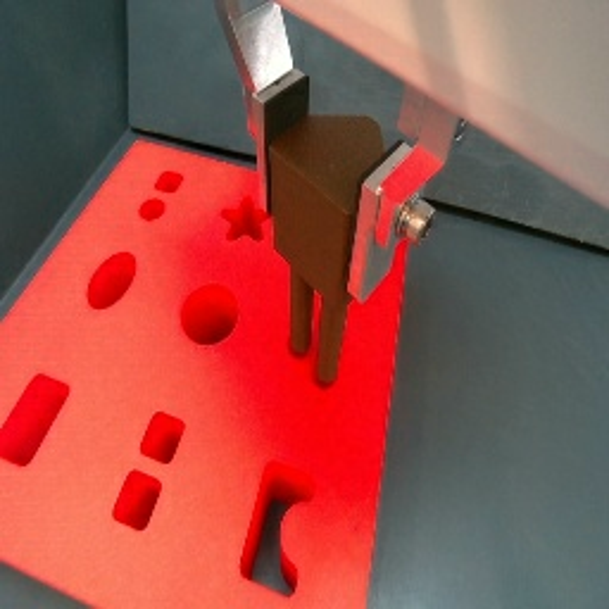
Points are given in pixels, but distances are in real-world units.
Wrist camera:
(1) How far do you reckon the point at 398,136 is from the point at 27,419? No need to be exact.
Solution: 13 inches
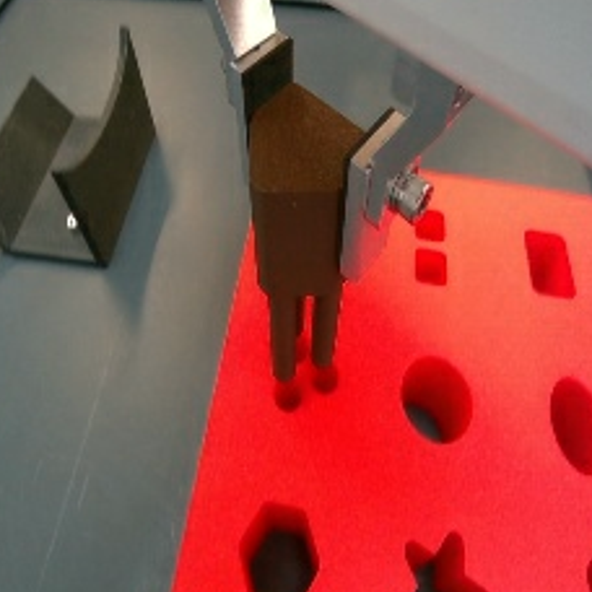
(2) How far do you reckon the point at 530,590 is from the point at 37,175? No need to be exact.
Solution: 15 inches
